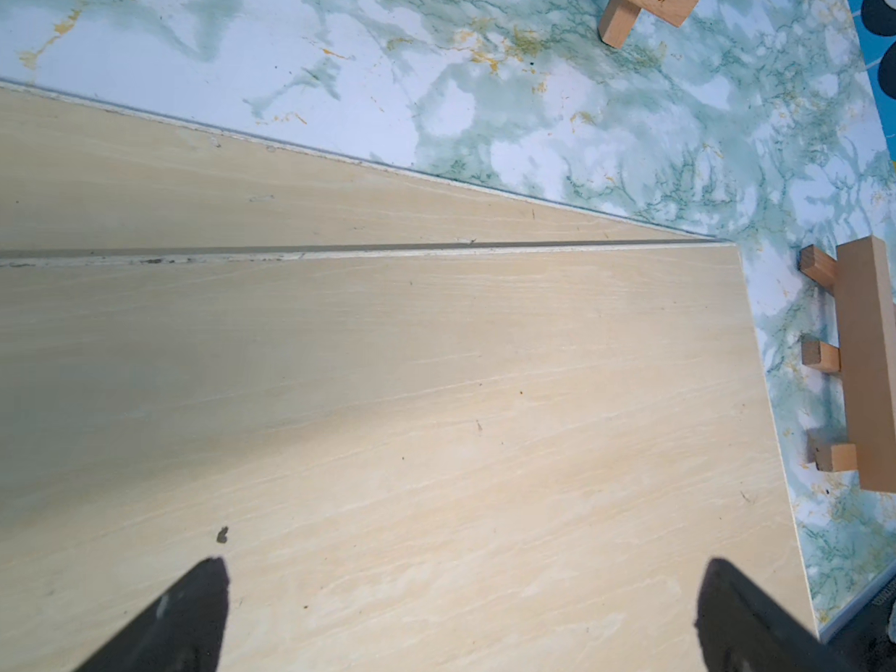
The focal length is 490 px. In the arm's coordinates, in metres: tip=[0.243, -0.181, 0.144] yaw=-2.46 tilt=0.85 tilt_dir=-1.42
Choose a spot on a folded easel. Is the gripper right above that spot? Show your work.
Folded easel: pixel (869, 368)
Spot straight below the gripper: (306, 509)
Offset right in the picture ≈ 0.429 m
Offset up in the picture ≈ 0.073 m
Picture right, in the arm's axes = (cos(yaw), sin(yaw)) = (cos(-2.46), sin(-2.46)) = (-0.777, -0.630)
Picture up, in the arm's axes = (-sin(yaw), cos(yaw)) = (0.630, -0.777)
Move = offset right × picture right + offset up × picture up = 0.429 × (-0.777, -0.630) + 0.073 × (0.630, -0.777) = (-0.287, -0.327) m
Target = tip + move = (0.243, -0.181) + (-0.287, -0.327) = (-0.044, -0.508) m
Length of the move = √((-0.287)² + (-0.327)²) = 0.435 m
Lined up (within 0.02 m)? 0.435 ≥ 0.02, so no
